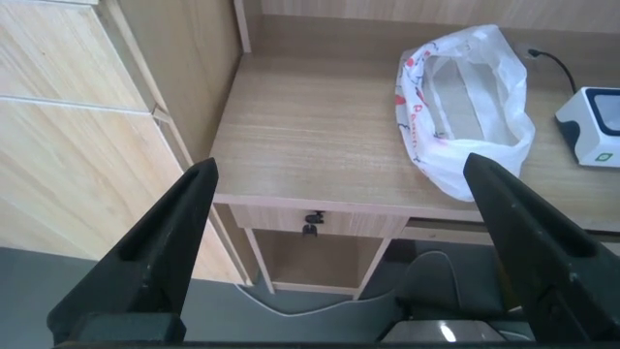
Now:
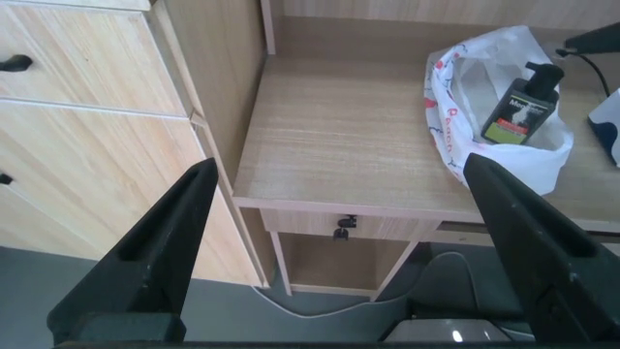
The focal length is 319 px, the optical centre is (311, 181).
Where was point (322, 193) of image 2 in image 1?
[288, 188]
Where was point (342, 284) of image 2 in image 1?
[324, 282]
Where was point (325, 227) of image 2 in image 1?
[294, 223]
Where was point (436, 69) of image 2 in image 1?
[406, 66]
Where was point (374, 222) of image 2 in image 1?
[343, 218]
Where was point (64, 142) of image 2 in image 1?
[31, 136]
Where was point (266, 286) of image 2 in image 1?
[249, 284]
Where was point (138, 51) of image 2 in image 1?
[92, 45]
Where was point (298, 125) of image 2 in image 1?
[269, 122]
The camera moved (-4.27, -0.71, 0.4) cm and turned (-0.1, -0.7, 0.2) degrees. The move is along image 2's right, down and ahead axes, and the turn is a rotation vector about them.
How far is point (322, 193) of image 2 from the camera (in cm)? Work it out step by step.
Same point in image 1: (288, 188)
Lens distortion: small
With the camera's turn undone = (288, 188) rotated by (0.1, 0.7, -0.2) degrees = (292, 188)
Disparity in x = 292 - 322 = -30 px
Pixels from centre = 292 - 311 = -19 px
Depth = (focal length · move right - pixels from centre · move ahead) / disparity = (319 · (-4.27) - (-19) · 0.4) / (-30) = (-1362.13 - (-7.6)) / (-30) = -1354.53 / (-30) = 45.2 cm
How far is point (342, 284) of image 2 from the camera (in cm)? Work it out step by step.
Same point in image 1: (324, 282)
Lens distortion: small
With the camera's turn undone = (324, 282) rotated by (0.1, 0.7, -0.2) degrees = (328, 281)
Disparity in x = 328 - 342 = -14 px
Pixels from centre = 328 - 311 = 17 px
Depth = (focal length · move right - pixels from centre · move ahead) / disparity = (319 · (-4.27) - 17 · 0.4) / (-14) = (-1362.13 - 6.8) / (-14) = -1368.93 / (-14) = 97.8 cm
